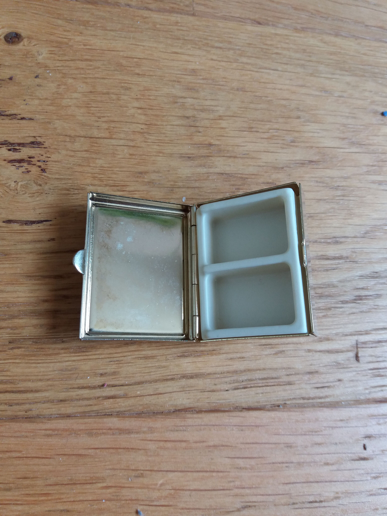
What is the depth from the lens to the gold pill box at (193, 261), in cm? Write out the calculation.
Edge pixels: (75, 268), (307, 256)
Real span across the line of sight ~ 7.9 cm
Span in pixels = sqrt((307 - 75)**2 + (268 - 256)**2) = 232 px
Focal length ~ 420 px
Depth = focal length * real span / span in pixels = 420 * 7.9 / 232 = 14.3 cm
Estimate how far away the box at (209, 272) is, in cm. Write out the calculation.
Edge pixels: (72, 264), (307, 253)
Real span across the line of sight ~ 8.0 cm
Span in pixels = sqrt((307 - 72)**2 + (264 - 253)**2) = 235 px
Depth = focal length * real span / span in pixels = 420 * 8.0 / 235 = 14.3 cm
